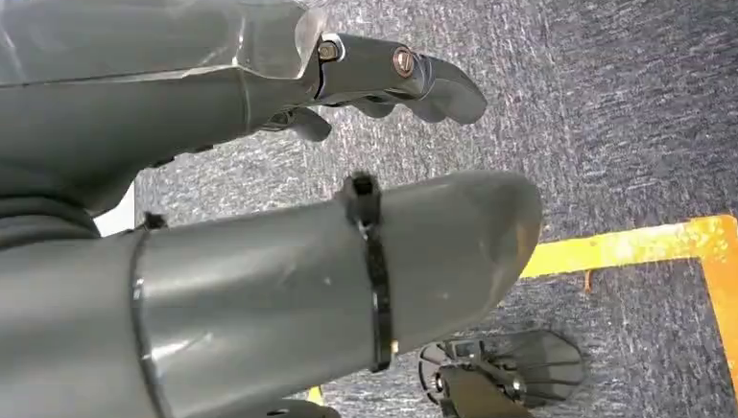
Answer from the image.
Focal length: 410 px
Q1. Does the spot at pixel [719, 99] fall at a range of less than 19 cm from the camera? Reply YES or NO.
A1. NO

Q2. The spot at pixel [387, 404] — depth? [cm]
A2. 65.6 cm

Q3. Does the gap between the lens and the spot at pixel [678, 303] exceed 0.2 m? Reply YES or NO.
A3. YES

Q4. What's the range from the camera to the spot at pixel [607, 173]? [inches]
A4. 20.3 in

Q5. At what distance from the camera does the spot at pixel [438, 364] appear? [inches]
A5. 23.5 in

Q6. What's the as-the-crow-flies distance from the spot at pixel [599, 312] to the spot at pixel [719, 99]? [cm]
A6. 28.7 cm

